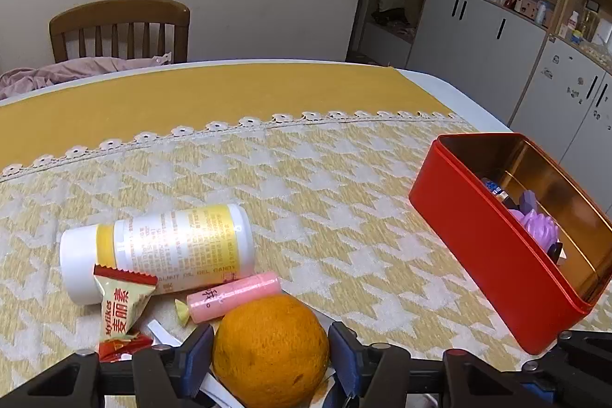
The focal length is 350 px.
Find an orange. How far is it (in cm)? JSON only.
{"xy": [269, 355], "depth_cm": 12.7}
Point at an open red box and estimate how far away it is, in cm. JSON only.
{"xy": [502, 262], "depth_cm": 21.1}
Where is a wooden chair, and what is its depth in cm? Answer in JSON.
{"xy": [118, 30], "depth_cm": 81.8}
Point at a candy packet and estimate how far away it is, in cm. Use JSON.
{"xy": [120, 304], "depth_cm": 16.3}
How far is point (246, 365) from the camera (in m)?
0.128
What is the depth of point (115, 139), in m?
0.302
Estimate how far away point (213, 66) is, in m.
0.440
